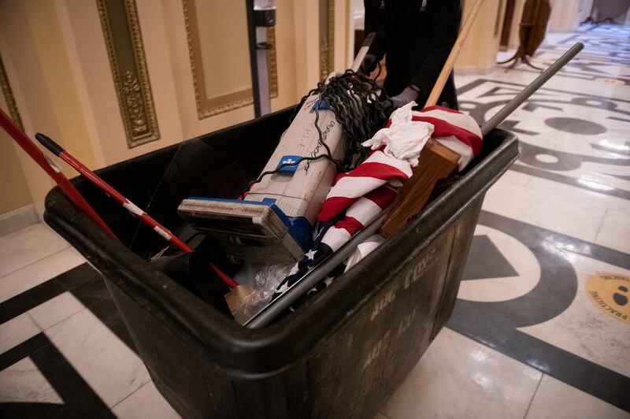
Q1. Where along the depth axis is the vacuum cleaner, counting from the camera?
1. 0.88 m 2. 1.64 m
A1. 2.

Q2. Looking at this photo, what's the depth of the white cloth seen at (402, 135)?
1. 0.73 m 2. 1.04 m 3. 1.49 m 4. 0.51 m
A2. 3.

Q3. Does a 0.01 m opening suffice to grasp the red metal pole seen at (124, 201) across its width?
1. Yes 2. No
A3. 2.

Q4. The vacuum cleaner seen at (279, 190) and the red metal pole seen at (124, 201): distance?
1. 1.89 m 2. 0.74 m 3. 0.46 m 4. 1.18 m
A4. 3.

